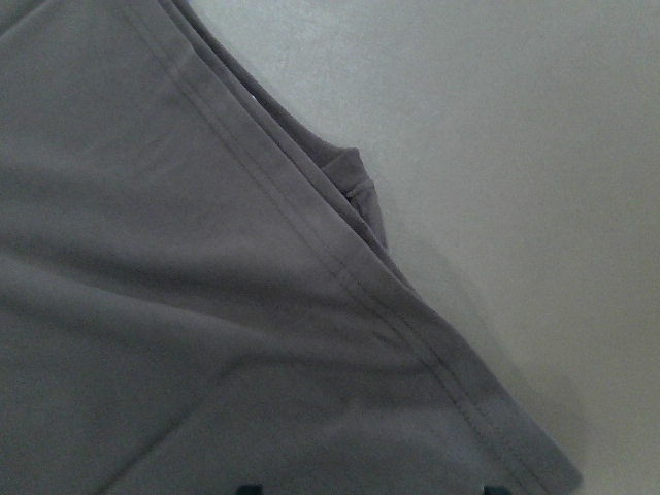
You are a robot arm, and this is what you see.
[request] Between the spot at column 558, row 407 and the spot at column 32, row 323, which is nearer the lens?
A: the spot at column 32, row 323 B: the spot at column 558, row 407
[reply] B
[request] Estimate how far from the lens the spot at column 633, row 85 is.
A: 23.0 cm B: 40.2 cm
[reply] A
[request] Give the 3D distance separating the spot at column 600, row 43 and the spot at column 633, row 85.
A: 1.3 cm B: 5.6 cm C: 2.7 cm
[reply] C
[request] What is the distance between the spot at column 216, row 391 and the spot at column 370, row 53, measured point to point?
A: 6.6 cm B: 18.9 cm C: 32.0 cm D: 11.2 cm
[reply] B
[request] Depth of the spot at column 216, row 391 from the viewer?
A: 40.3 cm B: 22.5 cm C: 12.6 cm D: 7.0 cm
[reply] B
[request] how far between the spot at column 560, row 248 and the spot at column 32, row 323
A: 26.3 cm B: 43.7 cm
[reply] A
